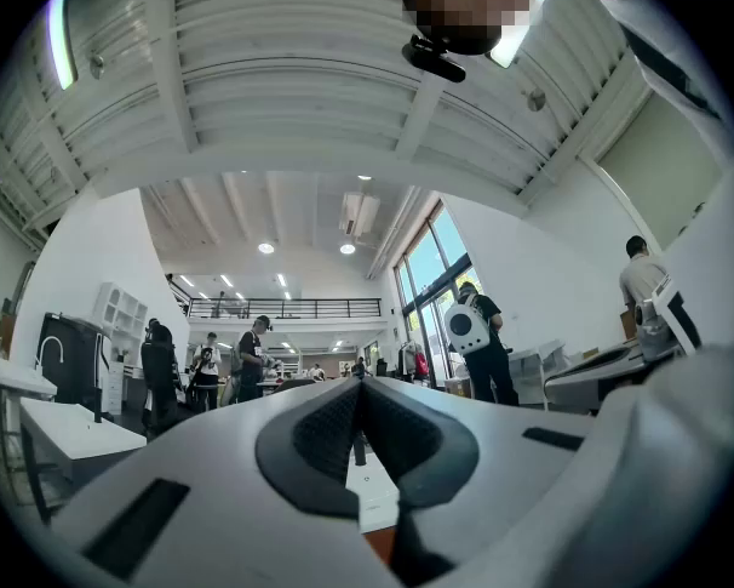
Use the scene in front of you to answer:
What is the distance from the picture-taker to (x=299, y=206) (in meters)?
5.480

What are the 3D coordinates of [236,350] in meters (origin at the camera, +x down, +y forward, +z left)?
(0.731, 1.947, 1.634)

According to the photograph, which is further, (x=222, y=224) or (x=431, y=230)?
(x=222, y=224)

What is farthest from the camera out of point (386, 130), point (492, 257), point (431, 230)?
point (431, 230)

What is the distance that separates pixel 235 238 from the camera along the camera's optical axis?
6.152 meters

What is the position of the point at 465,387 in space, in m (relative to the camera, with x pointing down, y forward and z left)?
(1.385, 2.378, -1.469)

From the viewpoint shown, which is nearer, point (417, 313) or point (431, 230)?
point (431, 230)

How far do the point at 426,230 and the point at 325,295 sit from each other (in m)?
4.178

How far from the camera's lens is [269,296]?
22.268 feet

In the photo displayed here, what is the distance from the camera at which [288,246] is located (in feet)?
22.777

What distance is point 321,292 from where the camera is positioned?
6.720m

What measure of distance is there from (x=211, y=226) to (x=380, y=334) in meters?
7.755

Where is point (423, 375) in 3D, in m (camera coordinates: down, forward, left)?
(2.020, 4.253, -1.407)

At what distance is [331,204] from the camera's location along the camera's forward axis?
546.5 cm

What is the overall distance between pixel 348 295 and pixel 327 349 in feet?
7.948

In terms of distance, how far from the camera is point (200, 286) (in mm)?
5717

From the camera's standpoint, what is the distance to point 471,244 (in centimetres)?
302.5

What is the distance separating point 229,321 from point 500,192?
760.3 cm

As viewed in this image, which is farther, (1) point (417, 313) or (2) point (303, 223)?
(2) point (303, 223)

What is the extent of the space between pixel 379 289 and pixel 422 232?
10.106 feet

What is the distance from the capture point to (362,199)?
4708mm

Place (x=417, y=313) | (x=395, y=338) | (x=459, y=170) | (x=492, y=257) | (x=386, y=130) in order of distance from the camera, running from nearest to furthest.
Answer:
(x=386, y=130) → (x=459, y=170) → (x=492, y=257) → (x=417, y=313) → (x=395, y=338)

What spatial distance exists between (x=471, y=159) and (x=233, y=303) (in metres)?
8.021
